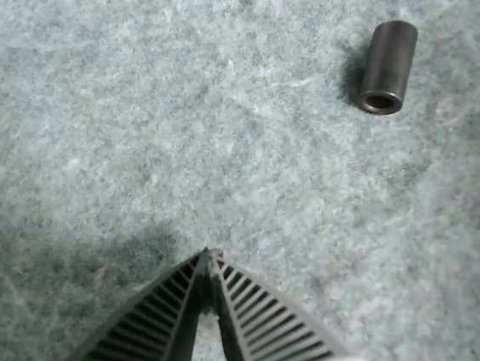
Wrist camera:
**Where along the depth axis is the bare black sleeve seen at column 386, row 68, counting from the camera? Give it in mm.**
approx. 151 mm

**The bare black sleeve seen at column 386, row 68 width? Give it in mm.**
approx. 17 mm

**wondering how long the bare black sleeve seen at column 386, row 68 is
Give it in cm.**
approx. 3.7 cm

